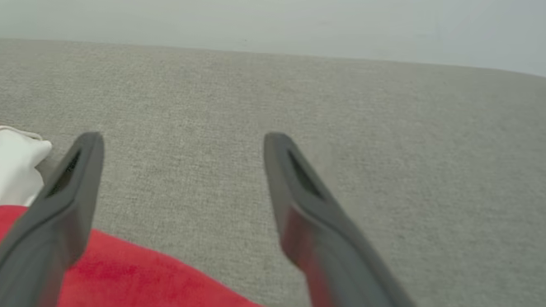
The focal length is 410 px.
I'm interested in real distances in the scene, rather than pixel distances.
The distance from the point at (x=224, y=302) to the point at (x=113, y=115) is 18.5 cm.
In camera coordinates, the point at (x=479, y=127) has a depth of 36.7 cm.
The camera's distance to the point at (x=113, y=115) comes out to 30.9 cm.
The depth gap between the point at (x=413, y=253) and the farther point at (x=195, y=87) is 11.2 cm.
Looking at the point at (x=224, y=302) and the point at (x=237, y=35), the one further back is the point at (x=237, y=35).
